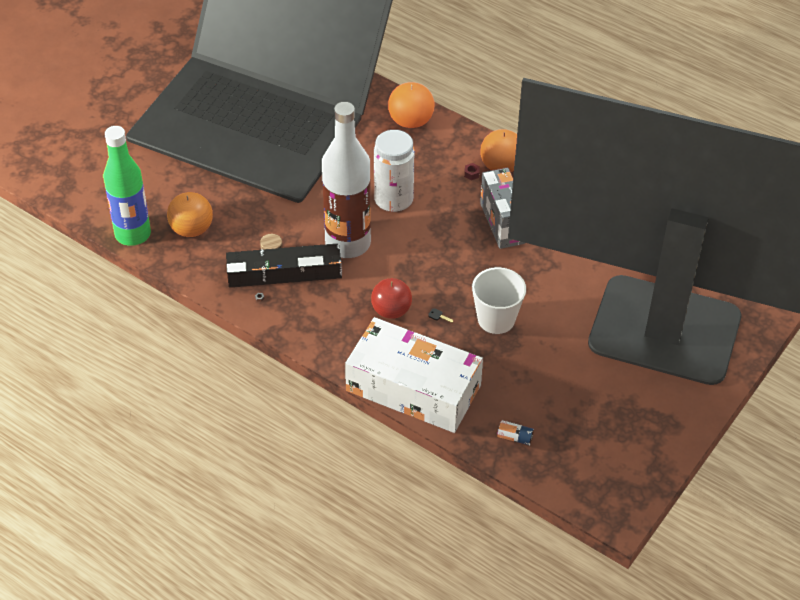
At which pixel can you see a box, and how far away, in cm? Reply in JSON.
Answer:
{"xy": [498, 204], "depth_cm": 258.5}

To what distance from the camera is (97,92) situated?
286.2 cm

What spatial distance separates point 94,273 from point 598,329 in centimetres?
130.8

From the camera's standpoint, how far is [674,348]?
8.141 ft

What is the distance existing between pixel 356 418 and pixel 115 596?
1.932ft

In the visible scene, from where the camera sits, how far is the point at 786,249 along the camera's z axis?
2291 millimetres

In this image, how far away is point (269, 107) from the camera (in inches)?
111.12

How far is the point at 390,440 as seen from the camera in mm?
3107

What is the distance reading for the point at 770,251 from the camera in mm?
2304

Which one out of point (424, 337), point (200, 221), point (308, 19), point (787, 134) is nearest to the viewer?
point (424, 337)

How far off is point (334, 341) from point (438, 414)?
0.232 metres

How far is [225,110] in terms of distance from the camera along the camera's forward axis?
281.7 cm

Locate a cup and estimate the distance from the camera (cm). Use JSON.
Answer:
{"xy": [498, 298], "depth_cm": 253.3}

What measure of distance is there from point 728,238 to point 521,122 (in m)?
0.349

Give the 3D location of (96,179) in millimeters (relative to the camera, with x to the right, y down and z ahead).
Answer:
(-523, -207, 2722)

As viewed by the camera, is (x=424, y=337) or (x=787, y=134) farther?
(x=787, y=134)

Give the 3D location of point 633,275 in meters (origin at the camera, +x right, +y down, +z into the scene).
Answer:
(0.383, -0.040, 2.591)

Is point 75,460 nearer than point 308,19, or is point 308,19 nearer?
point 308,19

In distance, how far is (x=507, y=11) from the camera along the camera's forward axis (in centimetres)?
394.0
